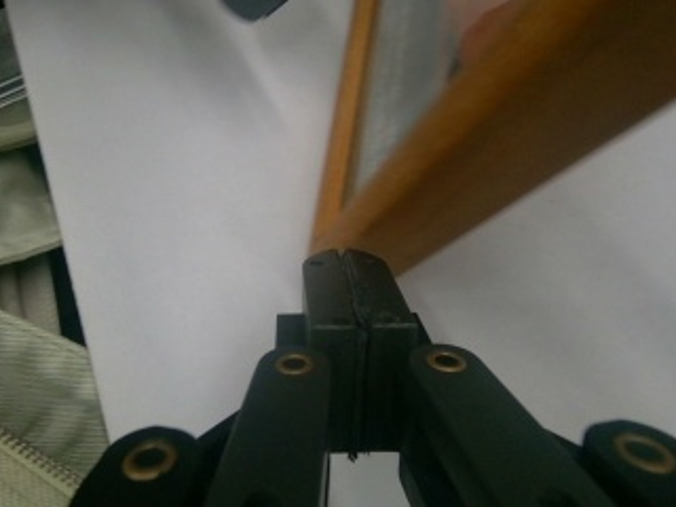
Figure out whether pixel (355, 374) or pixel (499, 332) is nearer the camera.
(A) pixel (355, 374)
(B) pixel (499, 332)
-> A
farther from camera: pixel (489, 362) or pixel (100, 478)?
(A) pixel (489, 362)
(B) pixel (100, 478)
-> A
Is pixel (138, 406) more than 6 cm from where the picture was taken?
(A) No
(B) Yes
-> B
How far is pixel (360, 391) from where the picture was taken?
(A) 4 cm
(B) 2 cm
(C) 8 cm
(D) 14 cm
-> C
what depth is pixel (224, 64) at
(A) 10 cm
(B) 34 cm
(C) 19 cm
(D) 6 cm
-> C
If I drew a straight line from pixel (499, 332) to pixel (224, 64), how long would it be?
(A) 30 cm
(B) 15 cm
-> B
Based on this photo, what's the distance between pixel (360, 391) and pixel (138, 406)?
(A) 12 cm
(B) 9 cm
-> B
